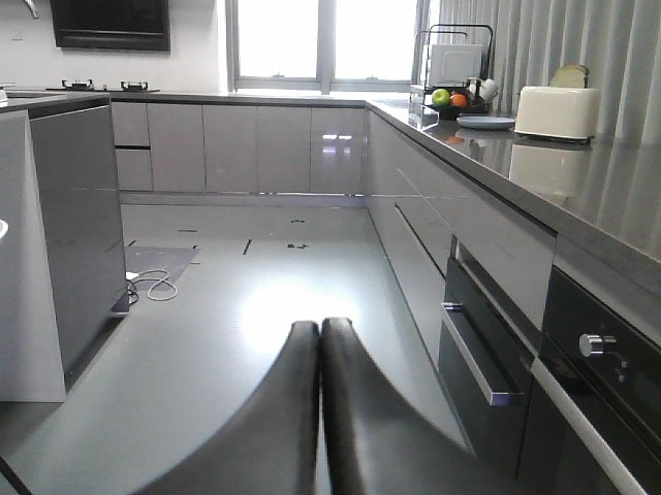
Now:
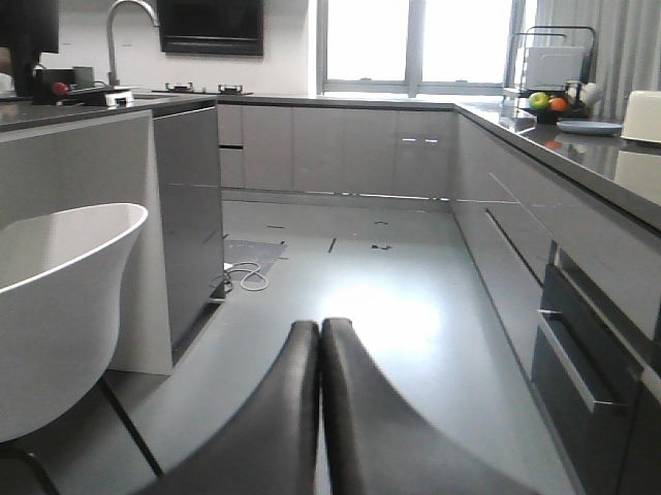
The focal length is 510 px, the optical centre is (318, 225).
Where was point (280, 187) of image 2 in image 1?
[193, 188]
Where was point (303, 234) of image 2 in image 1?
[217, 237]
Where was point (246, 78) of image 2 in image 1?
[152, 75]
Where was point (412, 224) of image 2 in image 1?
[329, 221]
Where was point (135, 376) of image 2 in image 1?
[19, 407]
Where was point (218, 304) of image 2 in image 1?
[121, 318]
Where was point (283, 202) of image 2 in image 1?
[197, 204]
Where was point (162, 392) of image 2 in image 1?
[54, 420]
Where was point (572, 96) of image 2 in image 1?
[472, 92]
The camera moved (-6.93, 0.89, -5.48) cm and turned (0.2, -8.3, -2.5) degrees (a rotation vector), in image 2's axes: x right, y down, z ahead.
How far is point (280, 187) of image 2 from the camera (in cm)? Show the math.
Same point in image 1: (193, 188)
Lens distortion: small
With the camera's turn undone = (193, 188) rotated by (-0.2, 8.3, 2.5) degrees = (271, 187)
Parallax in x = 271 − 280 = -9 px, too small to triangulate
Estimated depth ≈ 409.3 cm
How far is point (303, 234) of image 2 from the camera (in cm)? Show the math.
Same point in image 1: (217, 237)
Lens distortion: small
With the camera's turn undone = (217, 237) rotated by (-0.2, 8.3, 2.5) degrees = (292, 236)
Parallax in x = 292 − 303 = -11 px
Pixels from centre = 292 − 318 = -26 px
Depth = (focal length × move right − pixels from centre × move ahead) / parallax = (510 × (-6.93) − (-26) × (-5.48)) / (-11) = (-3534.3 − 142.48) / (-11) = -3676.78 / (-11) = 334.3 cm
